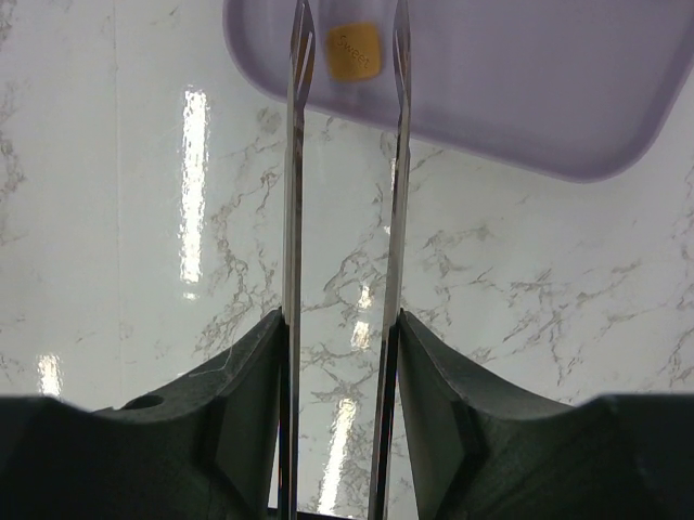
### Which is closest to the camera between the point at (x=201, y=268) and the tray at pixel (x=521, y=88)?
The tray at pixel (x=521, y=88)

### How far back from the lens is the point at (x=58, y=273)? Give it in centimetres.
25.5 cm

### In this image, which is closer: the point at (x=31, y=141) or the point at (x=321, y=411)?
The point at (x=31, y=141)

### Guess how far the point at (x=675, y=347) is from the lens. Give it in centimetres.
27.0 cm

### The point at (x=164, y=308) is less than 60 cm from camera, true?
Yes

### If you stretched a string from the point at (x=201, y=268) straight to the tray at pixel (x=521, y=88), how long would it be? Give it in centimetres.
20.2 cm

### What's the 3D distance the point at (x=58, y=273) to the point at (x=319, y=139)? Give it in centimetres.
17.9 cm

### Tell me the distance between the camera and the point at (x=319, y=139). Give it in centimetres.
22.6 cm

